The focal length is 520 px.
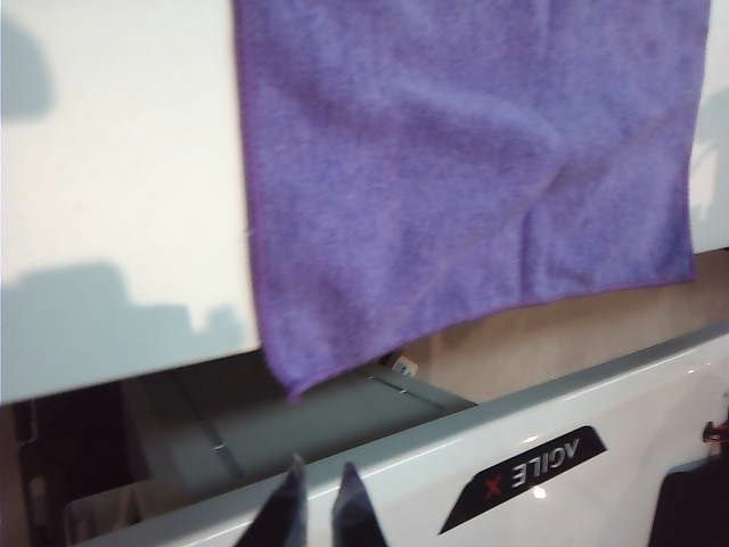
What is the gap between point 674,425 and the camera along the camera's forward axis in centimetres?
40.9

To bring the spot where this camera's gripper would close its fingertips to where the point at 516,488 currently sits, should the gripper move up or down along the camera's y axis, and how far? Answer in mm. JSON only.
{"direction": "down", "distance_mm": 89}

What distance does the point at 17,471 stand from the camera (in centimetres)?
74.8

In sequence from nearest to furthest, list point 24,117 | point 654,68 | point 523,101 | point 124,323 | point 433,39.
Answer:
point 24,117 < point 124,323 < point 433,39 < point 523,101 < point 654,68

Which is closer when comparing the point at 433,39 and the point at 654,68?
the point at 433,39

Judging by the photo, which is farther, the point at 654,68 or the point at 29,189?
the point at 654,68

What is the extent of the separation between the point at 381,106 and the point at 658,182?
21.2 centimetres

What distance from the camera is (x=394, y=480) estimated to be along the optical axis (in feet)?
0.857

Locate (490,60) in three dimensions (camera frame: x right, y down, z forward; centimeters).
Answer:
(5.1, -9.5, 22.9)

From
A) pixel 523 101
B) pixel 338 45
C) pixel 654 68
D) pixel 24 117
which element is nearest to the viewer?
pixel 24 117

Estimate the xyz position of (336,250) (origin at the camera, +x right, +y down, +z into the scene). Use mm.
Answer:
(-15, -10, 203)

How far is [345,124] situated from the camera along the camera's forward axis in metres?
0.196

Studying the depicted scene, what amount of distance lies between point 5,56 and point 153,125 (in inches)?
1.57

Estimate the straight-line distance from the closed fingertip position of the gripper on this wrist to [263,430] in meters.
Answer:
0.453

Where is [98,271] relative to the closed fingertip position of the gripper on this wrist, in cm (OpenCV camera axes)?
(-7.5, -3.9, 6.4)

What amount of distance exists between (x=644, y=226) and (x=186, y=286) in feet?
0.906

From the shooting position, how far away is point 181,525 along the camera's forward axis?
21.7 cm

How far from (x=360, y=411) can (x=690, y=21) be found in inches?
17.31

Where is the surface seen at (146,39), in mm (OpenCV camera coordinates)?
(-68, -70, 154)

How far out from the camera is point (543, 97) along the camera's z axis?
0.254 metres

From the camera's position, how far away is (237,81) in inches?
6.72

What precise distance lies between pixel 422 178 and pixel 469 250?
1.83 inches

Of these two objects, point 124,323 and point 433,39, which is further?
point 433,39

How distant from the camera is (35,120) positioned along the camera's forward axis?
0.469 feet

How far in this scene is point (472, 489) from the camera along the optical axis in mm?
287

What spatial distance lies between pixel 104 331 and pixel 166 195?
0.047m

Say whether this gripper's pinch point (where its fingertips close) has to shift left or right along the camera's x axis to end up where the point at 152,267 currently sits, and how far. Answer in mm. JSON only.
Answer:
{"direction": "left", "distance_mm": 63}
